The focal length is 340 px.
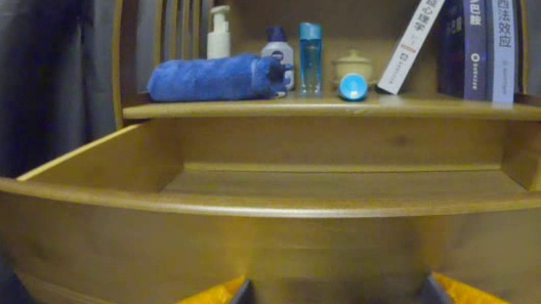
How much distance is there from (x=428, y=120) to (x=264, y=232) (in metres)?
0.359

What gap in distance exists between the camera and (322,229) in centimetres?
13.1

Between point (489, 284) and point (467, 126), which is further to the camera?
point (467, 126)

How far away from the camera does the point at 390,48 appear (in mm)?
634

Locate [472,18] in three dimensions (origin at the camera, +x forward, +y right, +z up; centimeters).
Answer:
(39.2, 28.7, 23.2)

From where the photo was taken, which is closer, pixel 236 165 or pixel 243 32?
pixel 236 165

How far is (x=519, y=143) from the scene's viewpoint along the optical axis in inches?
14.11

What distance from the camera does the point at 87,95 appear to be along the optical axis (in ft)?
2.443

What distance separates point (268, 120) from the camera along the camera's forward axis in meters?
0.450

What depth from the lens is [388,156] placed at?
0.439 metres

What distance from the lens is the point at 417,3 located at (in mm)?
598

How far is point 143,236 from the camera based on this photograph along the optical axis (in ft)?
0.493

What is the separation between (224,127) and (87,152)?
0.704 ft

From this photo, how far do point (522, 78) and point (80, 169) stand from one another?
55.5cm

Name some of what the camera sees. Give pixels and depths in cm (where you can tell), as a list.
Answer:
- rolled blue towel [213, 78]: 40.3 cm
- clear blue bottle [310, 57]
- brown wooden drawer [341, 234]: 13.0 cm
- white pump bottle [218, 32]: 58.1 cm
- small blue cup [352, 86]: 35.4 cm

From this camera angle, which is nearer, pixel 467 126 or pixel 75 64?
pixel 467 126

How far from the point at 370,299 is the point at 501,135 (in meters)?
0.398

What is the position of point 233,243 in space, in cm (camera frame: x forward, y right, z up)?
(14.1, -1.7, -4.5)
